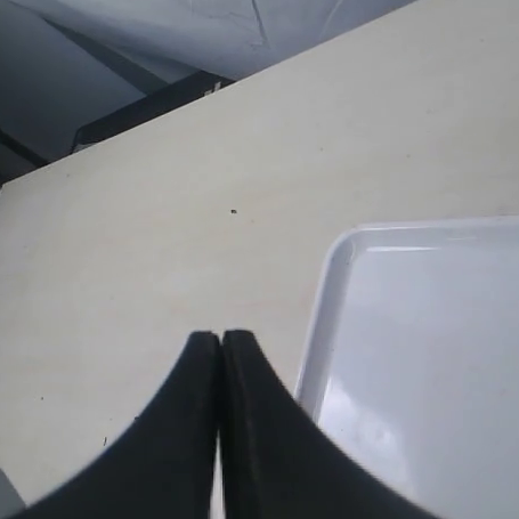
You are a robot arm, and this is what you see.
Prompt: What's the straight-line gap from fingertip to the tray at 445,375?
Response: 254 mm

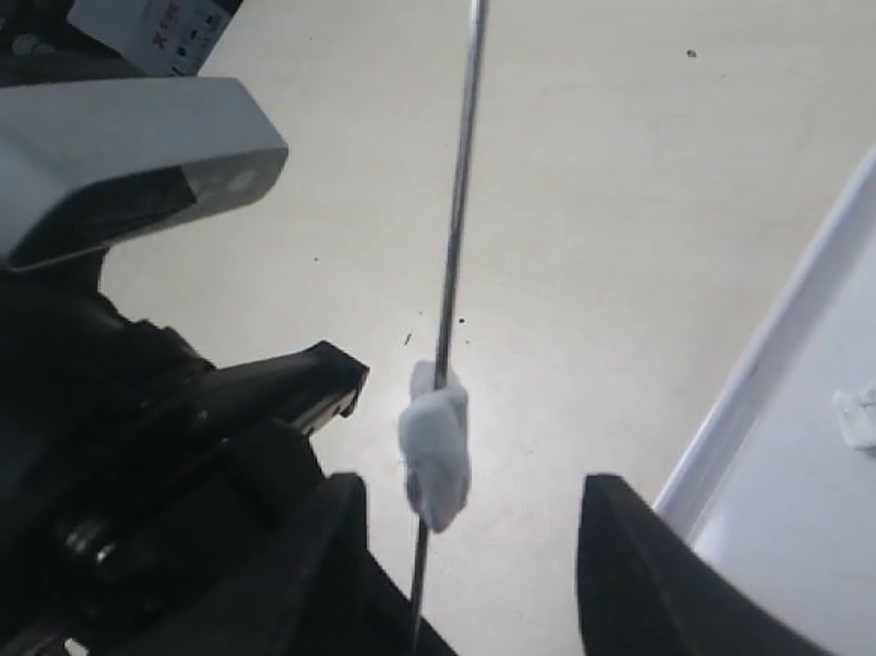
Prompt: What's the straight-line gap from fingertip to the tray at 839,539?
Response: 219 mm

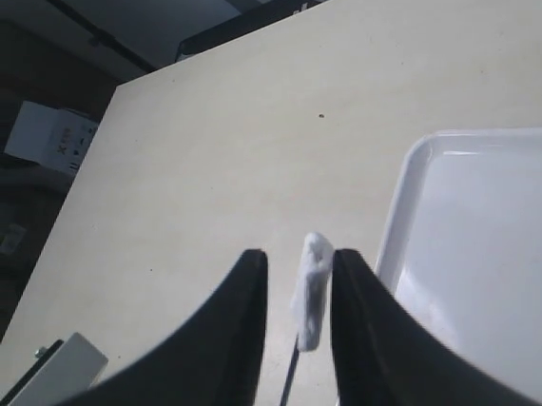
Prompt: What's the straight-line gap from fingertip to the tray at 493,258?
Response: 245 mm

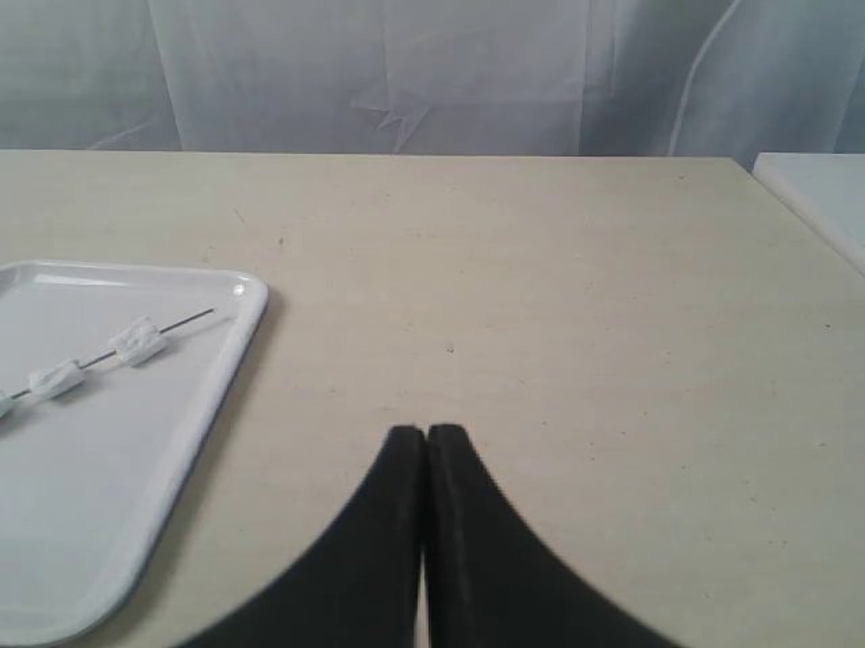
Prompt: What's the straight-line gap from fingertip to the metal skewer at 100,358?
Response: 338 mm

